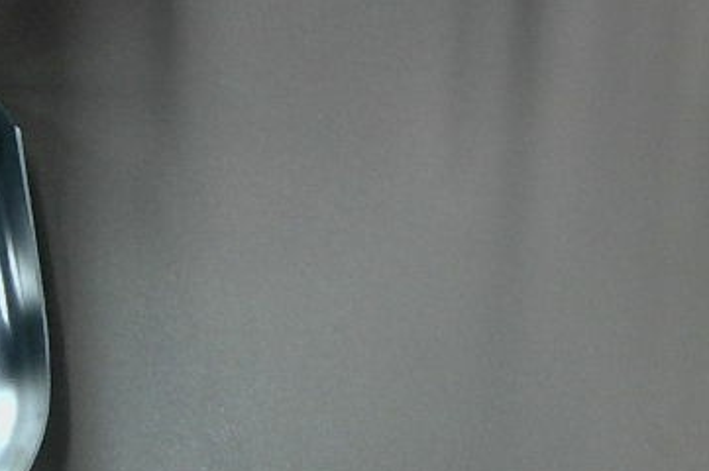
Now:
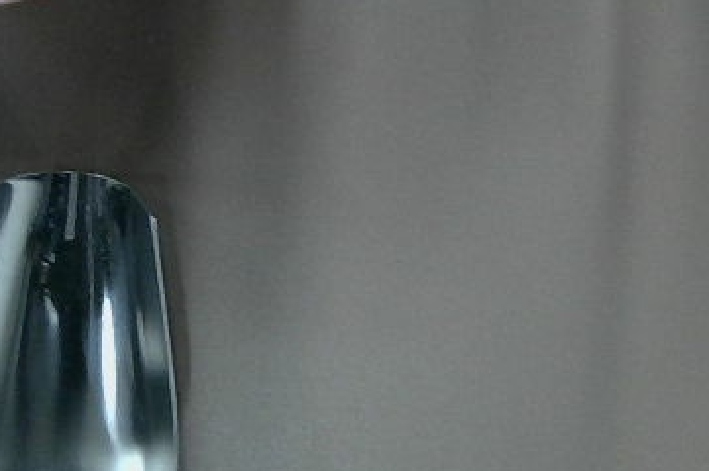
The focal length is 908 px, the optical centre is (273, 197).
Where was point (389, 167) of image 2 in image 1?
[279, 71]
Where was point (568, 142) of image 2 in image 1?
[469, 39]
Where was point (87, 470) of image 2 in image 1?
out of view
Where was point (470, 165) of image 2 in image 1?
[365, 67]
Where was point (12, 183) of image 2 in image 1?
out of view
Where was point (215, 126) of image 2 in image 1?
[87, 29]
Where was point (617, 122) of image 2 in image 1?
[520, 17]
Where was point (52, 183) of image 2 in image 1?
out of view
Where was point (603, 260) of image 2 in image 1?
[507, 164]
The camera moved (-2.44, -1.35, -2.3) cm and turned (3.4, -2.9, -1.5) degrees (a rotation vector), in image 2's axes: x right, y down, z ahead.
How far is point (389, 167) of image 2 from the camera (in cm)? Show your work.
Match in image 1: (279, 71)
Lens distortion: small
Corrected for the turn = (279, 71) rotated by (-3.4, 2.9, 1.5) degrees = (327, 126)
Shift in x = 327 - 389 = -62 px
Pixels from centre = 327 - 273 = 54 px
Depth = (focal length * move right - pixels from centre * move ahead) / shift = (908 * (-2.44) - 54 * (-2.3)) / (-62) = (-2215.52 - (-124.2)) / (-62) = -2091.32 / (-62) = 33.7 cm
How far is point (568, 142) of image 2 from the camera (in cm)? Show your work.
Match in image 1: (469, 39)
Lens distortion: small
Corrected for the turn = (469, 39) rotated by (-3.4, 2.9, 1.5) degrees = (519, 98)
Shift in x = 519 - 568 = -49 px
Pixels from centre = 519 - 273 = 246 px
Depth = (focal length * move right - pixels from centre * move ahead) / shift = (908 * (-2.44) - 246 * (-2.3)) / (-49) = (-2215.52 - (-565.8)) / (-49) = -1649.72 / (-49) = 33.7 cm
